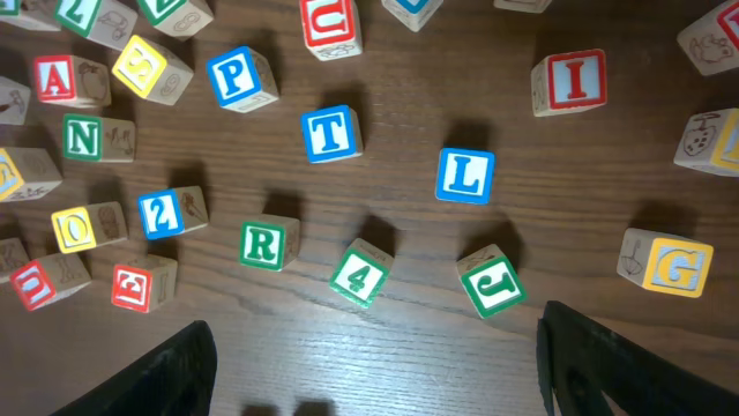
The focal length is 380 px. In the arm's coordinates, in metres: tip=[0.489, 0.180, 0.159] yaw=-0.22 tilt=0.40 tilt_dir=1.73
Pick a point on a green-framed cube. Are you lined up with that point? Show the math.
Green-framed cube: at (270, 231)
Going straight down, the gripper lands at: (403, 243)
Error right in the picture ~ -0.082 m
Error up in the picture ~ 0.009 m
Picture right, in the arm's axes = (cos(yaw), sin(yaw)) = (cos(-0.22), sin(-0.22)) = (0.976, -0.218)
Picture up, in the arm's axes = (-sin(yaw), cos(yaw)) = (0.218, 0.976)
Move = error right * picture right + error up * picture up = -0.082 * (0.976, -0.218) + 0.009 * (0.218, 0.976) = (-0.078, 0.027) m
New position = tip + move = (0.489, 0.180) + (-0.078, 0.027) = (0.411, 0.207) m
Distance to move = sqrt((-0.078)**2 + 0.027**2) = 0.083 m
Lined up (within 0.02 m)? 0.083 >= 0.02, so no
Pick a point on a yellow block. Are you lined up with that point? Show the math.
Yellow block: at (71, 220)
Going straight down, the gripper lands at: (403, 243)
Error right in the picture ~ -0.229 m
Error up in the picture ~ 0.013 m
Picture right, in the arm's axes = (cos(yaw), sin(yaw)) = (cos(-0.22), sin(-0.22)) = (0.976, -0.218)
Picture up, in the arm's axes = (-sin(yaw), cos(yaw)) = (0.218, 0.976)
Move = error right * picture right + error up * picture up = -0.229 * (0.976, -0.218) + 0.013 * (0.218, 0.976) = (-0.221, 0.063) m
New position = tip + move = (0.489, 0.180) + (-0.221, 0.063) = (0.268, 0.243) m
Distance to move = sqrt((-0.221)**2 + 0.063**2) = 0.230 m
Lined up (within 0.02 m)? 0.230 >= 0.02, so no
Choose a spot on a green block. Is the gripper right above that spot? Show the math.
Green block: at (83, 126)
Going straight down, the gripper lands at: (403, 243)
Error right in the picture ~ -0.213 m
Error up in the picture ~ 0.077 m
Picture right, in the arm's axes = (cos(yaw), sin(yaw)) = (cos(-0.22), sin(-0.22)) = (0.976, -0.218)
Picture up, in the arm's axes = (-sin(yaw), cos(yaw)) = (0.218, 0.976)
Move = error right * picture right + error up * picture up = -0.213 * (0.976, -0.218) + 0.077 * (0.218, 0.976) = (-0.191, 0.122) m
New position = tip + move = (0.489, 0.180) + (-0.191, 0.122) = (0.298, 0.302) m
Distance to move = sqrt((-0.191)**2 + 0.122**2) = 0.227 m
Lined up (within 0.02 m)? 0.227 >= 0.02, so no
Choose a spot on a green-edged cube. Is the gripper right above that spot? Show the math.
Green-edged cube: at (363, 272)
Going straight down, the gripper lands at: (403, 243)
Error right in the picture ~ -0.022 m
Error up in the picture ~ -0.014 m
Picture right, in the arm's axes = (cos(yaw), sin(yaw)) = (cos(-0.22), sin(-0.22)) = (0.976, -0.218)
Picture up, in the arm's axes = (-sin(yaw), cos(yaw)) = (0.218, 0.976)
Move = error right * picture right + error up * picture up = -0.022 * (0.976, -0.218) + (-0.014) * (0.218, 0.976) = (-0.025, -0.009) m
New position = tip + move = (0.489, 0.180) + (-0.025, -0.009) = (0.464, 0.171) m
Distance to move = sqrt((-0.025)**2 + (-0.009)**2) = 0.027 m
Lined up (within 0.02 m)? 0.027 >= 0.02, so no
